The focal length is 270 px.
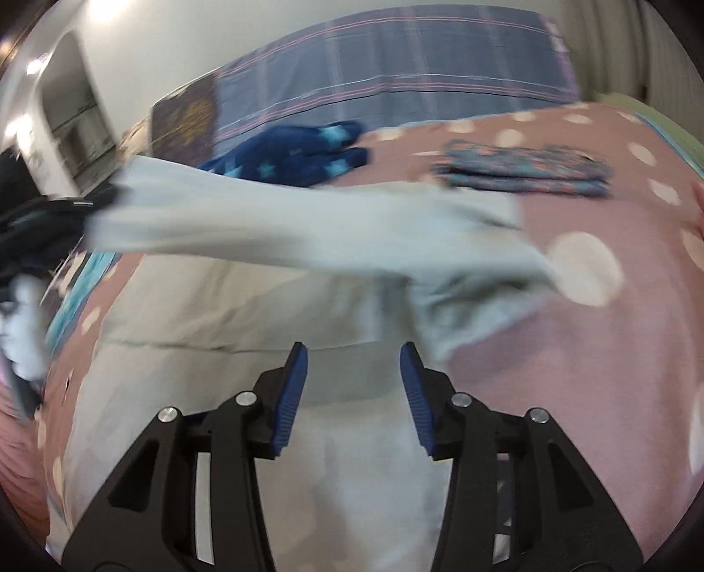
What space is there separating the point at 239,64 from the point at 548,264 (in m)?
1.296

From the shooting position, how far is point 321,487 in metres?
0.119

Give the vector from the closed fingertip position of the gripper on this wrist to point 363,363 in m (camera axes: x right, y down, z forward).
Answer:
(0.006, 0.017, 0.038)

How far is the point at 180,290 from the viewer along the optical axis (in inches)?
11.32

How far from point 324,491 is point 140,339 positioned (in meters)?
0.277

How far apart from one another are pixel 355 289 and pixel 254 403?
14.5cm

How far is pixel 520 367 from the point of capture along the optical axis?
136 millimetres

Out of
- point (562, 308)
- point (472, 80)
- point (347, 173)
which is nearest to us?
point (562, 308)

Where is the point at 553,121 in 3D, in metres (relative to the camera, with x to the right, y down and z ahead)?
(0.476, -0.375, 0.424)

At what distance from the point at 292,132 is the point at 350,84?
63.7 cm

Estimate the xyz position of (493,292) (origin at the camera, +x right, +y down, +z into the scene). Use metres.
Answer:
(0.100, 0.009, 0.173)

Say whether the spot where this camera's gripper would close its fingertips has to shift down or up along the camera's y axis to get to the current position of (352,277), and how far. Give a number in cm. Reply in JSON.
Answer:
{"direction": "up", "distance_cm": 3.8}

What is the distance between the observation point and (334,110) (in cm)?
79.0

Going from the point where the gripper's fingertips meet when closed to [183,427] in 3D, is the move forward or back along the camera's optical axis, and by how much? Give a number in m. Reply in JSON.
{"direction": "back", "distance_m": 0.067}

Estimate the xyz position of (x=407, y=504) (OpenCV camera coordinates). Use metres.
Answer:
(0.029, 0.119, 0.105)

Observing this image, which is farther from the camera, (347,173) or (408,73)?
(408,73)

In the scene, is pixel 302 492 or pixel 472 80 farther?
pixel 472 80

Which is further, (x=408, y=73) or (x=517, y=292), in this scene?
(x=408, y=73)

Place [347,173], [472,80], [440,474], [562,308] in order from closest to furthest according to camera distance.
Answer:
[440,474] < [562,308] < [347,173] < [472,80]

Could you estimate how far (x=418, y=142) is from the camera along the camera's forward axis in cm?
58.8

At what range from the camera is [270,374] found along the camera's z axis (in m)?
0.093

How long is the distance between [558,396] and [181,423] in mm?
182

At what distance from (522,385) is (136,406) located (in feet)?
1.055

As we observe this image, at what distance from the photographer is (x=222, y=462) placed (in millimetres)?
50

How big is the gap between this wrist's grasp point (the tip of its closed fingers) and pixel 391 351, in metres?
0.046

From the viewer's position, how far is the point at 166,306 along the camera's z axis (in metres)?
0.274

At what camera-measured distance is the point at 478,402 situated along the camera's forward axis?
7.4 centimetres
